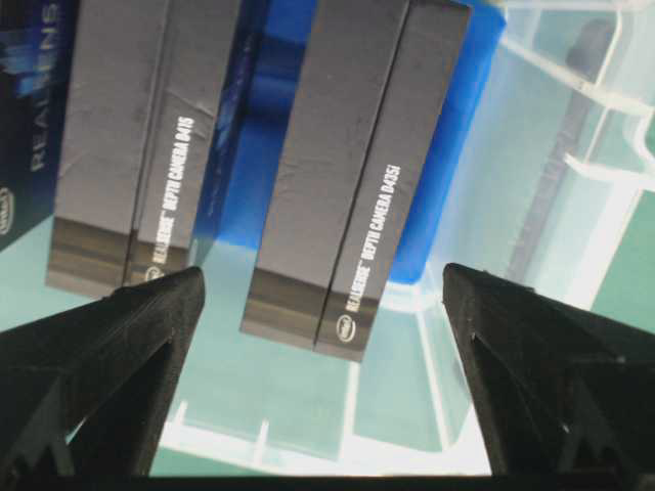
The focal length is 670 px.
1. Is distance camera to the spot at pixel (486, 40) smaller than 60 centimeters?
Yes
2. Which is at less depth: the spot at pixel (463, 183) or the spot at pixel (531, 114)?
Should be the spot at pixel (531, 114).
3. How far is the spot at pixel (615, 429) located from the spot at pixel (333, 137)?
My estimate is 17.9 centimeters.
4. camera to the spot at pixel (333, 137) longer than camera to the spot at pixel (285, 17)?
No
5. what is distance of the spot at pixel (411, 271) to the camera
Roughly 35.8 centimeters.
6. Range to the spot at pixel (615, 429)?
I'd say 8.1 centimeters.
